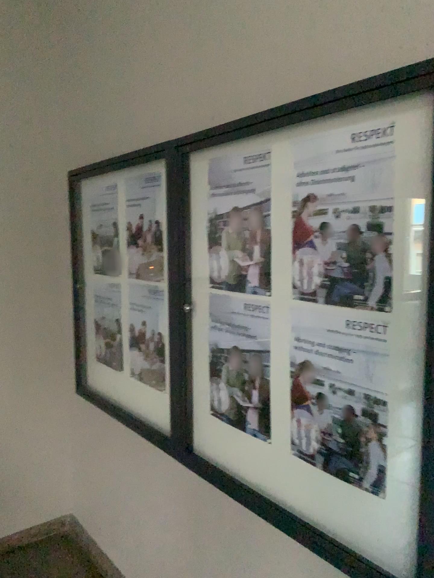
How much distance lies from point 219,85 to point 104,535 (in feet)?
7.29

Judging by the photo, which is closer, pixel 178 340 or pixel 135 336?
pixel 178 340

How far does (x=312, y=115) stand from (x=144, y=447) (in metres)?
1.51

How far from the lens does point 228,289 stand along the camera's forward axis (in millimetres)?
1513

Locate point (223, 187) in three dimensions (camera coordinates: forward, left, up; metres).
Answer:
(1.51, -0.02, 0.30)

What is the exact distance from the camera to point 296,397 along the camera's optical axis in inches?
51.5

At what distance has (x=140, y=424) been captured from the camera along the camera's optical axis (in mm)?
2053

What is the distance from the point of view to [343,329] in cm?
117

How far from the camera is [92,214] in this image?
230 cm

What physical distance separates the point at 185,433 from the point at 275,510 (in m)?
0.50

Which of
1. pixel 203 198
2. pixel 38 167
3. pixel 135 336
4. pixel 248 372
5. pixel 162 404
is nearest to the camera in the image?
pixel 248 372

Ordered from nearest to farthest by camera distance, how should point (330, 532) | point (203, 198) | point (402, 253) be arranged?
point (402, 253)
point (330, 532)
point (203, 198)

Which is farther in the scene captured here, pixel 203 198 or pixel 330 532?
pixel 203 198

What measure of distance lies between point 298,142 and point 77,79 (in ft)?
5.16

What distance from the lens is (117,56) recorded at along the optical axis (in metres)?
2.01

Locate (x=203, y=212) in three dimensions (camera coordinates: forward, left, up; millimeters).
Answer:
(1601, 42, 234)

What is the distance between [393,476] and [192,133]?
118 cm

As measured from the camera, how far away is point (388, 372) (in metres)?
1.07

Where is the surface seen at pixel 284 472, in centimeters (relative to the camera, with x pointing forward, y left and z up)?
(135, -19, -53)

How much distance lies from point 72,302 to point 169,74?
1334 millimetres

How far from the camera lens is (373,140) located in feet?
3.50

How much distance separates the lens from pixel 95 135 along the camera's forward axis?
2252 mm

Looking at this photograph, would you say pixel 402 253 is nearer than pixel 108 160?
Yes
